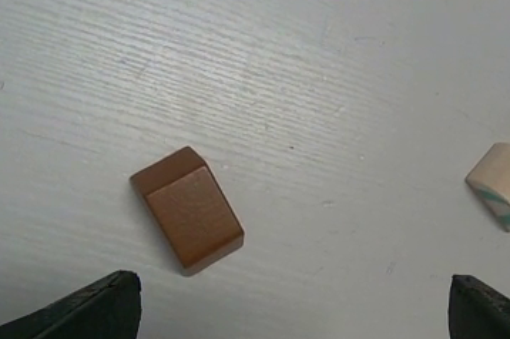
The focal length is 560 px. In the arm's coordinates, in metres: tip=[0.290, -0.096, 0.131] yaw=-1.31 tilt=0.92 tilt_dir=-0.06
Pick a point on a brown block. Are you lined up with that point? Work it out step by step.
Brown block: at (184, 197)
Where the gripper would land if lowered vertically: (215, 255)
Error right in the image ~ -0.013 m
Error up in the image ~ 0.024 m
Image right, in the arm's axes = (cos(yaw), sin(yaw)) = (cos(-1.31), sin(-1.31)) = (0.258, -0.966)
Image up, in the arm's axes = (-sin(yaw), cos(yaw)) = (0.966, 0.258)
Move = error right * image right + error up * image up = -0.013 * (0.258, -0.966) + 0.024 * (0.966, 0.258) = (0.020, 0.019) m
Goal = tip + move = (0.290, -0.096) + (0.020, 0.019) = (0.310, -0.077) m
Length of the move = sqrt(0.020**2 + 0.019**2) = 0.028 m
Lined up (within 0.02 m)? 0.028 >= 0.02, so no
